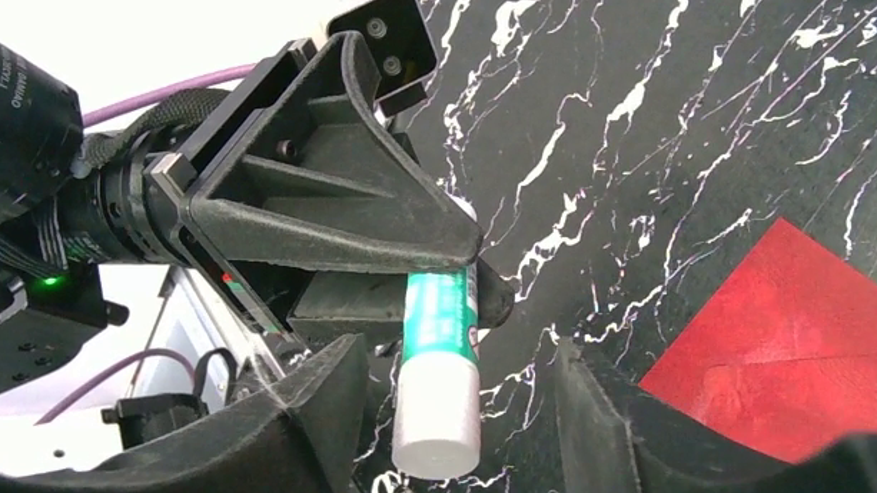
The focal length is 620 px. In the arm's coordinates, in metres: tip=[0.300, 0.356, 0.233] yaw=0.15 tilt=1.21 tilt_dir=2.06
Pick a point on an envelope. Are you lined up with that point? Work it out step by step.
Envelope: at (807, 362)
Spot straight below the gripper: (457, 348)
Error right in the image ≈ 0.027 m
Error up in the image ≈ 0.005 m (as if seen from straight overhead; perspective puts the point's pixel below the landing spot)
Image right, in the arm's axes = (cos(yaw), sin(yaw)) = (cos(0.15), sin(0.15)) = (0.989, 0.149)
Image up, in the arm's axes = (-sin(yaw), cos(yaw)) = (-0.149, 0.989)
Move = error right × image right + error up × image up = 0.027 × (0.989, 0.149) + 0.005 × (-0.149, 0.989) = (0.026, 0.009) m
Goal = tip + move = (0.300, 0.356) + (0.026, 0.009) = (0.326, 0.365) m
Length of the move = √(0.026² + 0.009²) = 0.028 m
Lined up (within 0.02 m)? 0.028 ≥ 0.02, so no
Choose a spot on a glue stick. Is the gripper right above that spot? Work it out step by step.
Glue stick: at (437, 425)
Spot straight below the gripper: (457, 348)
Error right in the image ≈ 0.005 m (as if seen from straight overhead; perspective puts the point's pixel left of the landing spot)
Error up in the image ≈ -0.017 m
Image right, in the arm's axes = (cos(yaw), sin(yaw)) = (cos(0.15), sin(0.15)) = (0.989, 0.149)
Image up, in the arm's axes = (-sin(yaw), cos(yaw)) = (-0.149, 0.989)
Move = error right × image right + error up × image up = 0.005 × (0.989, 0.149) + (-0.017) × (-0.149, 0.989) = (0.007, -0.016) m
Goal = tip + move = (0.300, 0.356) + (0.007, -0.016) = (0.307, 0.340) m
Length of the move = √(0.007² + (-0.016)²) = 0.017 m
Lined up (within 0.02 m)? 0.017 < 0.02, so yes
